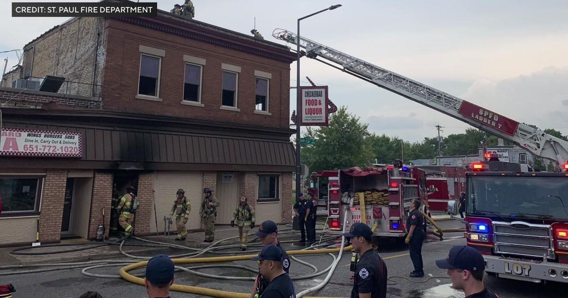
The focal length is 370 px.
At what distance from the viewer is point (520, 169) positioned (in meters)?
8.62

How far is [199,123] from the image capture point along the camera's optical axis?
15125mm

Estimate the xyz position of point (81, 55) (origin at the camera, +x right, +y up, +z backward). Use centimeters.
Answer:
(-813, 376, -1477)

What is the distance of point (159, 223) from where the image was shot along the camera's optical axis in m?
14.0

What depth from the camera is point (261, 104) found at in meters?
17.9

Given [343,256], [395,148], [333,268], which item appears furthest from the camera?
[395,148]

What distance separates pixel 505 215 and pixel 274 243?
16.1ft

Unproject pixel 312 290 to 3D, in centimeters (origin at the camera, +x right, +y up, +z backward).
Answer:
(52, -257, -667)

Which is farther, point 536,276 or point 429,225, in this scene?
point 429,225

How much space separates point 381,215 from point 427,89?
933cm

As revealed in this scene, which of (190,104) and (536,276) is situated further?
(190,104)

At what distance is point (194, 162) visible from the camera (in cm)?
1457

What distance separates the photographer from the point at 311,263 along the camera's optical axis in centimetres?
959

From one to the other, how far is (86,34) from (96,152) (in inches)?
216

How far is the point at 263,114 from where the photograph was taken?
57.5 feet

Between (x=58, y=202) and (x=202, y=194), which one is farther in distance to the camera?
(x=202, y=194)

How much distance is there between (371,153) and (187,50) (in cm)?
2599

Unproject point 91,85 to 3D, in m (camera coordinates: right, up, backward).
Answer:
(-7.21, 2.37, -13.77)

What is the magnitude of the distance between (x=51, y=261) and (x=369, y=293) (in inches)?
356

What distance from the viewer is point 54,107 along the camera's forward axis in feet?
38.5

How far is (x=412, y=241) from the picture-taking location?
26.6 feet

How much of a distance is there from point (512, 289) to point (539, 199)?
186 centimetres

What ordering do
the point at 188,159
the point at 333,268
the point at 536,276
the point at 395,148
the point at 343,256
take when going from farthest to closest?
the point at 395,148, the point at 188,159, the point at 343,256, the point at 333,268, the point at 536,276
